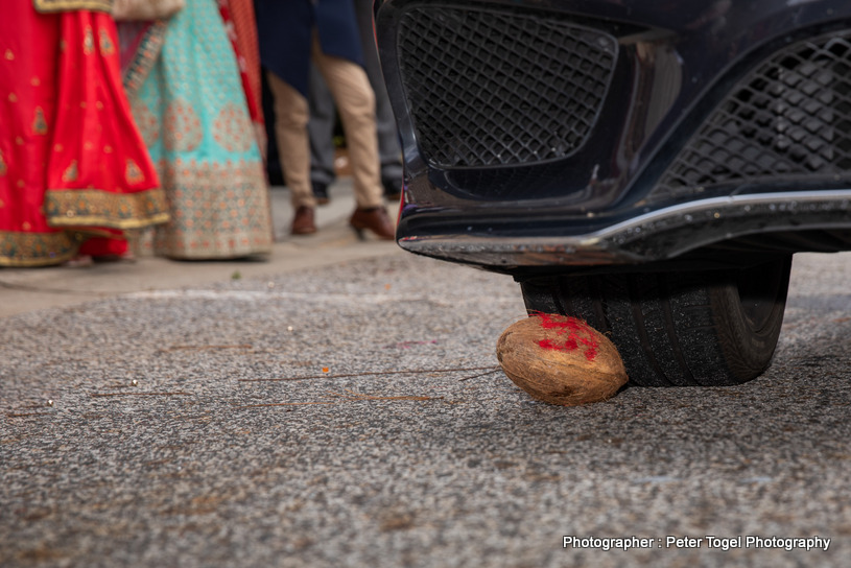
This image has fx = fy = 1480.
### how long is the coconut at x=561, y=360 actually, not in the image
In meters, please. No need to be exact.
0.14 m

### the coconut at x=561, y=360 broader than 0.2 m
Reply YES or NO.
NO

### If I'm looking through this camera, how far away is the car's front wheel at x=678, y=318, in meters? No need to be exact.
1.58 m

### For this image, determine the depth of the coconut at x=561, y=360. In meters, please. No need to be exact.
1.57 m

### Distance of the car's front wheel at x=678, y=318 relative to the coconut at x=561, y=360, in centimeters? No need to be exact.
13 cm

